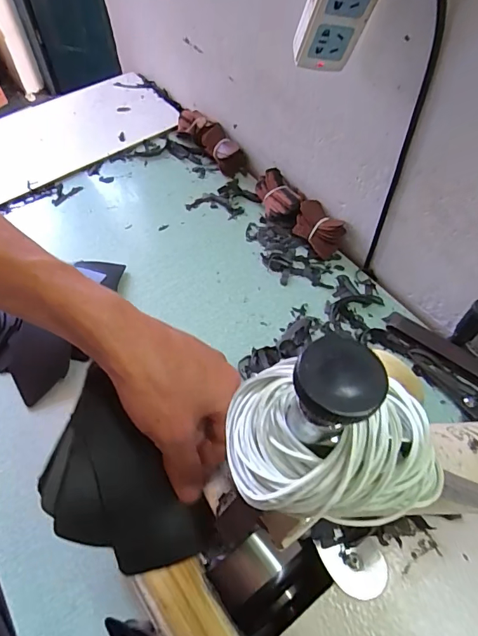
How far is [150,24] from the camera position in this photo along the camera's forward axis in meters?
0.860

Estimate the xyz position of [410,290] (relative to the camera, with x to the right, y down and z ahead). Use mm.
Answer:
(219, -37, 581)

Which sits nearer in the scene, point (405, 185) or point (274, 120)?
point (405, 185)

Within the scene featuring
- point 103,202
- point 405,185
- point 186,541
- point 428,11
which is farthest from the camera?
point 103,202

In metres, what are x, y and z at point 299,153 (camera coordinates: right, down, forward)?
(0.084, -0.237, 0.619)

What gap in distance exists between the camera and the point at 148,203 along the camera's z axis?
678mm

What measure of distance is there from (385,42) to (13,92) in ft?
8.535

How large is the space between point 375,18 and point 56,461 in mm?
455

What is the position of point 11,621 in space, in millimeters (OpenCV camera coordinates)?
(-207, 274, 375)

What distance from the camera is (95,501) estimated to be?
10.40 inches

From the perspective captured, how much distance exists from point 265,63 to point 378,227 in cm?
25.6

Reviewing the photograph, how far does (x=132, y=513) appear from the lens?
10.75 inches

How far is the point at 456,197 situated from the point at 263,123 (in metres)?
0.308

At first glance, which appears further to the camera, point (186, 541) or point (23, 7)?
point (23, 7)

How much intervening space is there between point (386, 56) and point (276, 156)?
0.246 m

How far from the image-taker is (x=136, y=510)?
27.4 centimetres

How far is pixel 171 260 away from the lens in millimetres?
611

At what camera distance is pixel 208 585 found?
0.276 metres

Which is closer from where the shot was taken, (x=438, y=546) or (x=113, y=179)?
(x=438, y=546)

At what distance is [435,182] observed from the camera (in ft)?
1.524

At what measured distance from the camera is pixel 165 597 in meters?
0.269

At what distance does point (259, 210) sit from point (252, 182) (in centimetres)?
7.1

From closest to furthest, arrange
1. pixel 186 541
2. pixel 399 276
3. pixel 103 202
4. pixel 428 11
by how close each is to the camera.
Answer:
pixel 186 541, pixel 428 11, pixel 399 276, pixel 103 202
